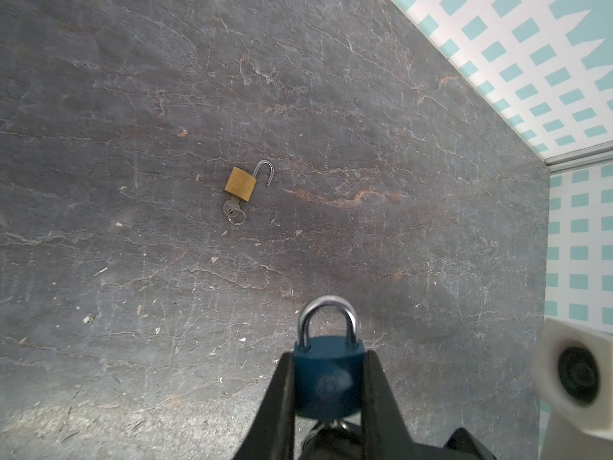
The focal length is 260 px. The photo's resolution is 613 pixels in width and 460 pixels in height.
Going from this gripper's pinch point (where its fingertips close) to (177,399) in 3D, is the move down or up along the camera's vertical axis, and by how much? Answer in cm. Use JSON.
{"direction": "down", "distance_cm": 8.4}

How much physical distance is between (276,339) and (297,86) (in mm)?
263

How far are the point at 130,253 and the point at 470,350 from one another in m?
0.468

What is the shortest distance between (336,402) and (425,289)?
0.326 meters

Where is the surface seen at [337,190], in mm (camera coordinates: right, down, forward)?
(40, -46, 311)

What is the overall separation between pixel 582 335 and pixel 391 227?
25.7 cm

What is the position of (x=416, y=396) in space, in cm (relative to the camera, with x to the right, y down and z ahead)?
(14.8, 20.8, 33.9)

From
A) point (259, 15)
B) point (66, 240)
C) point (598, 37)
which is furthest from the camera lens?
point (598, 37)

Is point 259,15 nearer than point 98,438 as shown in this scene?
No

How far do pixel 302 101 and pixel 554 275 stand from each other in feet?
2.174

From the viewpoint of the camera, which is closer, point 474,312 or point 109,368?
point 109,368

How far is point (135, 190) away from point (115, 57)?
107 millimetres

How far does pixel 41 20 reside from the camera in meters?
0.208

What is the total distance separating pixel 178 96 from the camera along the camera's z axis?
24.4 cm

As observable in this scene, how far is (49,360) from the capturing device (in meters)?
0.197

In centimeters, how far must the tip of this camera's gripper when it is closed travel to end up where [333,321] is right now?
20.7

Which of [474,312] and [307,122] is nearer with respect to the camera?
[307,122]

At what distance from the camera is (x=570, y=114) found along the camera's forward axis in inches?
19.20

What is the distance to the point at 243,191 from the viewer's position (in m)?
0.251

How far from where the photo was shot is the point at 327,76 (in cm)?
31.7

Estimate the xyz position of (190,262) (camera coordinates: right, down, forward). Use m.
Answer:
(-0.103, 0.027, 0.238)

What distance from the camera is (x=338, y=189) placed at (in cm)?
31.1

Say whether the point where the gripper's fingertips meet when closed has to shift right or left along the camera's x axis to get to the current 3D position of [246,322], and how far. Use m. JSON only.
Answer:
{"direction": "left", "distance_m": 0.063}

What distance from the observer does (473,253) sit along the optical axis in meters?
0.419

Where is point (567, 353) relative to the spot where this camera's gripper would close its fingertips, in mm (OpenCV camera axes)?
(99, -1, 2)

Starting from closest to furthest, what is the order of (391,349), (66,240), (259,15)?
(66,240)
(259,15)
(391,349)

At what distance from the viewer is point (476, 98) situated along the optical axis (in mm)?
460
